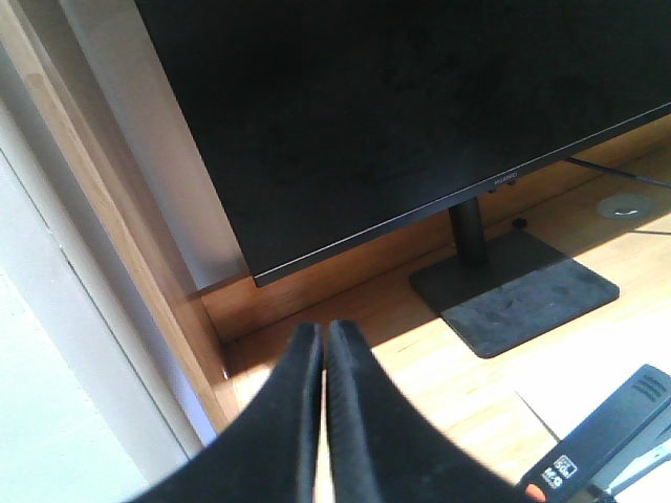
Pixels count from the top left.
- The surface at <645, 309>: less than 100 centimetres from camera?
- yes
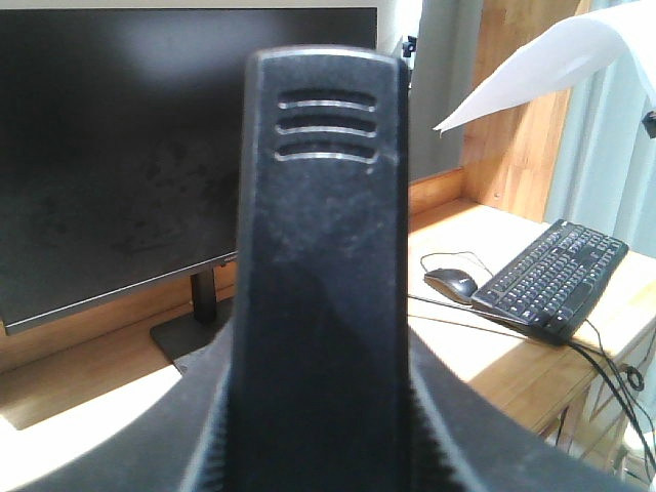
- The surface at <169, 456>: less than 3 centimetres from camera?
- no
